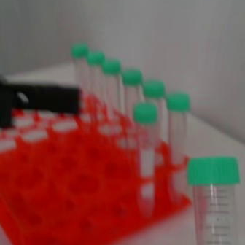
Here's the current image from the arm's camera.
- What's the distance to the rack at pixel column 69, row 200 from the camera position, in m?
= 0.384
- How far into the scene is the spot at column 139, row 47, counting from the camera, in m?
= 0.668
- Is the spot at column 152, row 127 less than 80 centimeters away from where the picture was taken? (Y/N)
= Y.
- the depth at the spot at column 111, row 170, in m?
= 0.436
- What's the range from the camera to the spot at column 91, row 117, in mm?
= 508
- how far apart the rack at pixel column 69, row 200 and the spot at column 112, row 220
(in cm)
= 5.3
